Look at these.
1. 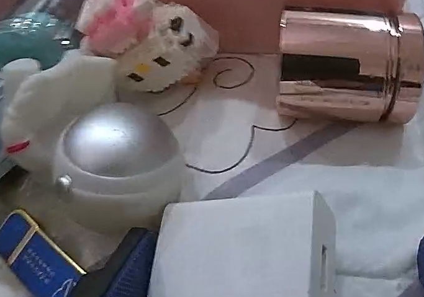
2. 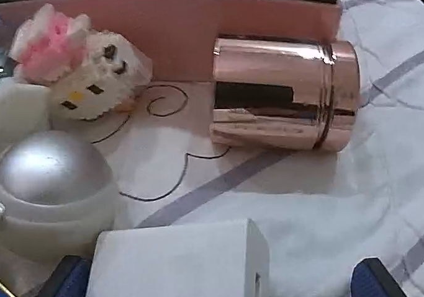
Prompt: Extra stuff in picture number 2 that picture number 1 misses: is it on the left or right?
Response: right

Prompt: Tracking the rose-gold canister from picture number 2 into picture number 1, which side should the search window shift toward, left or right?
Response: right

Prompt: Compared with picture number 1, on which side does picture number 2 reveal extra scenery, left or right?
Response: right

